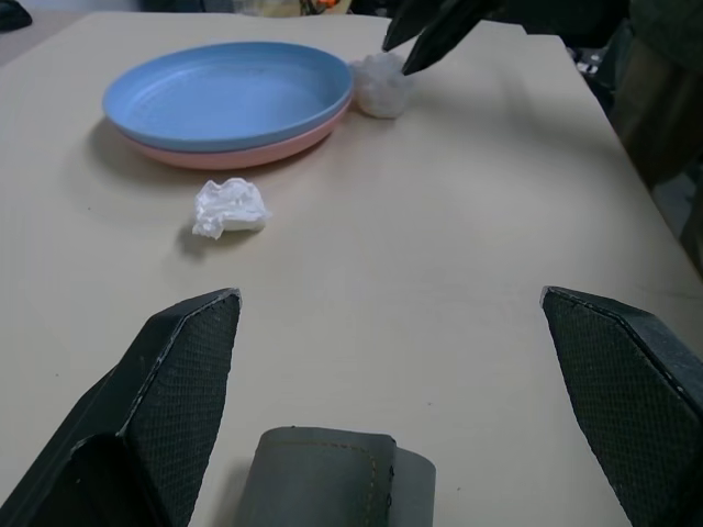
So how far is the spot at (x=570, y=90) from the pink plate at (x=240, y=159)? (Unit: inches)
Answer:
around 13.5 in
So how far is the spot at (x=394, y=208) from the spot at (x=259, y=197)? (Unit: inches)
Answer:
around 3.5 in
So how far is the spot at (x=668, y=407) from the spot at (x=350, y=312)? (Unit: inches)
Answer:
around 6.8 in
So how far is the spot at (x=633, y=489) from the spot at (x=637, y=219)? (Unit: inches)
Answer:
around 10.7 in
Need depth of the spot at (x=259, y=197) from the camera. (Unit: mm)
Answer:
around 278 mm
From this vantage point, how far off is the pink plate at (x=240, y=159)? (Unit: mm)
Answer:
around 300 mm
